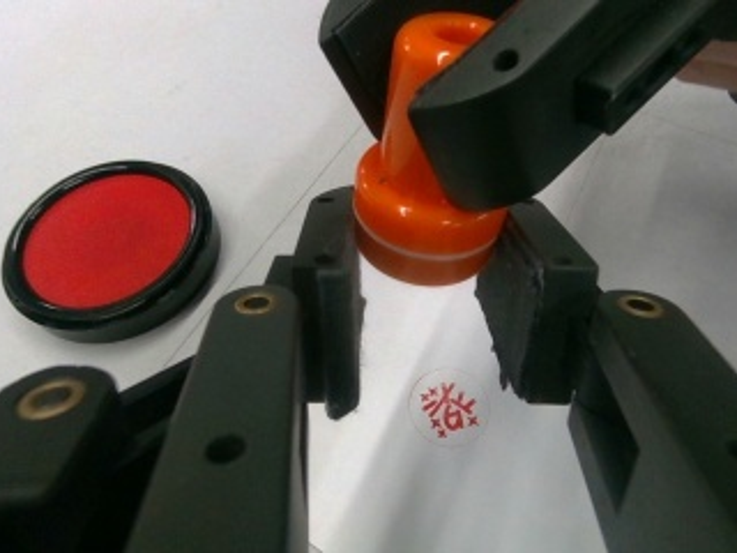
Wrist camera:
What is the distance between the camera and the fresh round red imprint near (447, 406) (inches)? Roughly is fine. Don't use digits.
six inches
Need depth of the point at (629, 84) from the camera. Report lengths in inches. Roughly is fine. Don't use digits.
two inches
What's the range from the camera to the orange stamp near (427, 197) (inches)? Roughly is fine. Don't use digits.
three inches
